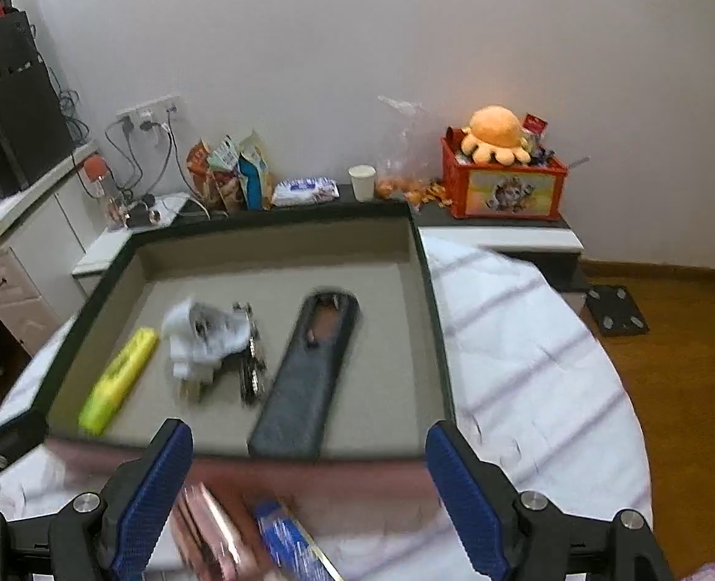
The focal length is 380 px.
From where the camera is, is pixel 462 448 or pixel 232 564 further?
pixel 232 564

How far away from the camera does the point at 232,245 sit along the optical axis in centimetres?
35.6

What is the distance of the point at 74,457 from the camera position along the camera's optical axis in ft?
0.622

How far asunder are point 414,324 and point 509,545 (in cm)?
23.3

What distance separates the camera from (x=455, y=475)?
0.089 meters

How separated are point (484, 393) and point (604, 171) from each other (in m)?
1.270

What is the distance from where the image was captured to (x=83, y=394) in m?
0.243

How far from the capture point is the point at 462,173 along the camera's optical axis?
3.033ft

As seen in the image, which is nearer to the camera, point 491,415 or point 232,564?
point 232,564

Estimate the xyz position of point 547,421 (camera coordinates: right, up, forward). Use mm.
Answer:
(131, -83, 224)

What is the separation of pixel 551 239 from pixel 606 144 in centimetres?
51.4

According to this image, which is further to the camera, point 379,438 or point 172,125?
point 172,125

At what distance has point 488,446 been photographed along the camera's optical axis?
21.6 cm

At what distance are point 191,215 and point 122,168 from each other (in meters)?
0.344

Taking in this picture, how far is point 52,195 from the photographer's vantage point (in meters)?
0.843

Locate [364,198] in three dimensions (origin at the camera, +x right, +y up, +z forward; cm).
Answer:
(2.5, 27.1, 109.9)

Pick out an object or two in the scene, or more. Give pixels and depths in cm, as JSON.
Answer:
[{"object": "shallow dark box", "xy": [435, 325], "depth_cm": 23.1}, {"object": "white plug adapter", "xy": [203, 337], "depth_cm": 24.9}, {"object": "long black case", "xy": [308, 374], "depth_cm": 24.9}, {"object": "scale", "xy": [617, 309], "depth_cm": 123.8}, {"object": "yellow highlighter", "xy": [118, 381], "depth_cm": 24.8}, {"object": "pink case", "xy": [206, 529], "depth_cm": 15.2}]

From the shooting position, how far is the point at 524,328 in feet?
0.938
